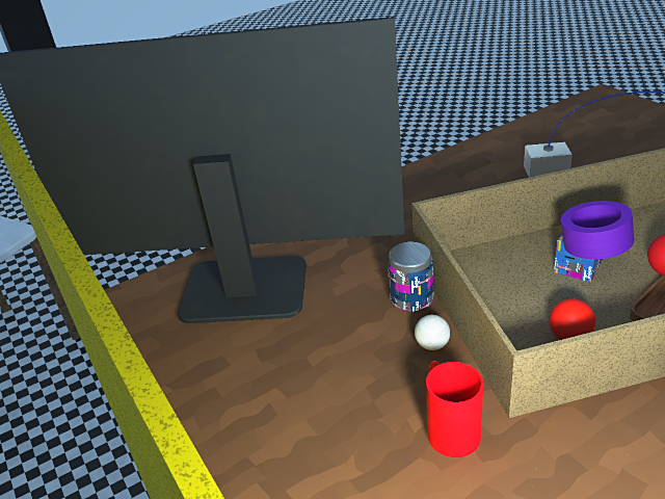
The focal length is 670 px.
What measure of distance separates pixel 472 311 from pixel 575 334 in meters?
0.159

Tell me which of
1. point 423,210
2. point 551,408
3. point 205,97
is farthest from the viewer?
point 423,210

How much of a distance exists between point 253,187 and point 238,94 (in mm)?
161

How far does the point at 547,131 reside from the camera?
1609 mm

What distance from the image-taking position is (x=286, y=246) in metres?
1.329

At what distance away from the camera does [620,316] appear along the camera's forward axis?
1.076m

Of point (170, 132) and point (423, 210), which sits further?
point (423, 210)

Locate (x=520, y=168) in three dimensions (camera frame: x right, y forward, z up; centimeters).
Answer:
(41.2, 148.1, 17.7)

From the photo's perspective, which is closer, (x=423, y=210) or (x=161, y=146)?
(x=161, y=146)

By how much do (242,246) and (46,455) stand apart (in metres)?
1.244

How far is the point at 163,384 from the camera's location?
3.476ft

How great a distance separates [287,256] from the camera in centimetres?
128.6

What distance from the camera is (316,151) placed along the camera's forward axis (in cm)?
105.6

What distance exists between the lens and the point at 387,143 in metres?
1.045

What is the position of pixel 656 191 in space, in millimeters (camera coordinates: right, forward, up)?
(624, 1302, 111)

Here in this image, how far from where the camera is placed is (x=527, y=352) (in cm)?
87.3

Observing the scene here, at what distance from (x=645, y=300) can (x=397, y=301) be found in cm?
40.1

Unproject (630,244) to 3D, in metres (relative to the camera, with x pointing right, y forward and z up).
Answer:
(0.468, 1.061, 0.007)

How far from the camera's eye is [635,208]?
1312mm

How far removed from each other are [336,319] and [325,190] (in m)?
0.219

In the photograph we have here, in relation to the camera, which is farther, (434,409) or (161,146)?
(161,146)

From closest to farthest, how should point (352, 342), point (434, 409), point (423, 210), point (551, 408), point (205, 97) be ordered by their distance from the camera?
1. point (434, 409)
2. point (551, 408)
3. point (205, 97)
4. point (352, 342)
5. point (423, 210)

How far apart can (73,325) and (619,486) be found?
6.461ft
